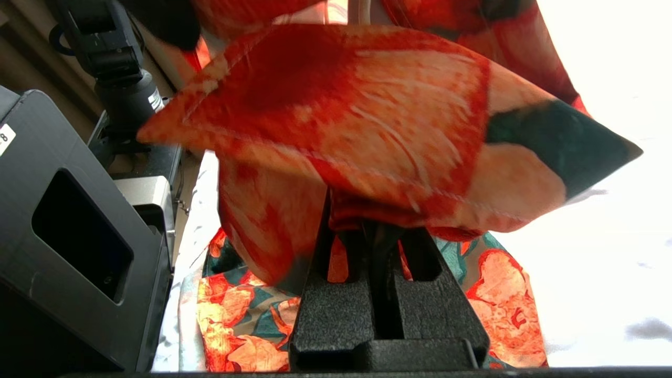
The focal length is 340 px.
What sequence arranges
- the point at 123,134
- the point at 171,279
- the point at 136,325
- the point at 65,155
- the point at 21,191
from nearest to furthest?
the point at 21,191, the point at 65,155, the point at 136,325, the point at 171,279, the point at 123,134

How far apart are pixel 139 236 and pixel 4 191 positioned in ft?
0.590

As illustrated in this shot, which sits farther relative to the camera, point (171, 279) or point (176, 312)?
point (171, 279)

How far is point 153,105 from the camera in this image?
1.807ft

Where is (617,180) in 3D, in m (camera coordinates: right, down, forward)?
(0.277, -0.009, 0.329)

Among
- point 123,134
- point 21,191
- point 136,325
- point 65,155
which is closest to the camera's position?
point 21,191

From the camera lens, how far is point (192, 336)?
33.3cm

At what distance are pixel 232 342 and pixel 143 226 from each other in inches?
7.38

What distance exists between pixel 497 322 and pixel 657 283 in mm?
134

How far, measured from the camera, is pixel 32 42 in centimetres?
114.1

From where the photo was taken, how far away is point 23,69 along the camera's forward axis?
1195mm

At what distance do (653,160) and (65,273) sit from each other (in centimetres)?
54.4

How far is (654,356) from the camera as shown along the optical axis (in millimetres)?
241

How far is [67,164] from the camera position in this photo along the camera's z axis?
280 millimetres

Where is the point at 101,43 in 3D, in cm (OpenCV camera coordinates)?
(-33.8, -21.0, 47.6)

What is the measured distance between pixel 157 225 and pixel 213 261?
138 mm

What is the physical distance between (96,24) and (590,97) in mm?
661

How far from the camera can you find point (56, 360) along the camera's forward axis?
279mm

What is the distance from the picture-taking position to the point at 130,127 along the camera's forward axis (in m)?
0.553

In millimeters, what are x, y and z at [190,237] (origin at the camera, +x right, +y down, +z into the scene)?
(-203, 66, 464)

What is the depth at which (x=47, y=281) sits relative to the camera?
24.5cm

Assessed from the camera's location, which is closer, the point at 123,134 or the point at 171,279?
the point at 171,279

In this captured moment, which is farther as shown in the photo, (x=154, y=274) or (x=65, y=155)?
(x=154, y=274)
